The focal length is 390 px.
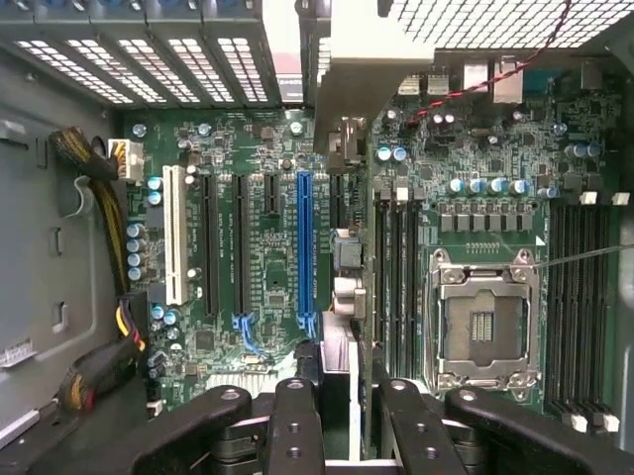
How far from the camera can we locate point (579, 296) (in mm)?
254

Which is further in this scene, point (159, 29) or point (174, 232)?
point (174, 232)

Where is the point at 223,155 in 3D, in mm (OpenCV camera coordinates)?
(-59, -55, 250)

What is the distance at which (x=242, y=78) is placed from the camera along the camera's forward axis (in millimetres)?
198

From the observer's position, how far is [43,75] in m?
0.18

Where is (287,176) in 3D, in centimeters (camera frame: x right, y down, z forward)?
(-1.8, -4.2, 25.0)

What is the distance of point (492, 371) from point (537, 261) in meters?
0.08

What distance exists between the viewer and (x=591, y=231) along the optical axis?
25.0 centimetres

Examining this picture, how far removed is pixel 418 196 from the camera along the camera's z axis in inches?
9.14

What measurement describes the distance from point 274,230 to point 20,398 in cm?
15.3

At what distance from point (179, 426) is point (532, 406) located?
0.836ft

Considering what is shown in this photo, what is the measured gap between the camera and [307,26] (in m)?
0.15

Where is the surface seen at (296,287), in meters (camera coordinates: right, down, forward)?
(-0.013, 0.029, 0.254)

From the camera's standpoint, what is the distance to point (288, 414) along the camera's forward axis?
9.1cm

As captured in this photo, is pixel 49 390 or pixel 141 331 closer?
pixel 49 390

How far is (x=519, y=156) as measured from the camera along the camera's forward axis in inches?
9.89

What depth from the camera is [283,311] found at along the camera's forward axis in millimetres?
255

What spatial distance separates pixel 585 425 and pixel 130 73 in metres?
0.33

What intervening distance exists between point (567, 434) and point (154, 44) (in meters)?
0.19

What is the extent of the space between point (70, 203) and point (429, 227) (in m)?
0.21

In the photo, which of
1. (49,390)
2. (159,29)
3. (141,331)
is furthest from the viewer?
(141,331)

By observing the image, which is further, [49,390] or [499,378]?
[499,378]

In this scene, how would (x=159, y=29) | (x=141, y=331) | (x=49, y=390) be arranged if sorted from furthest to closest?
(x=141, y=331)
(x=49, y=390)
(x=159, y=29)
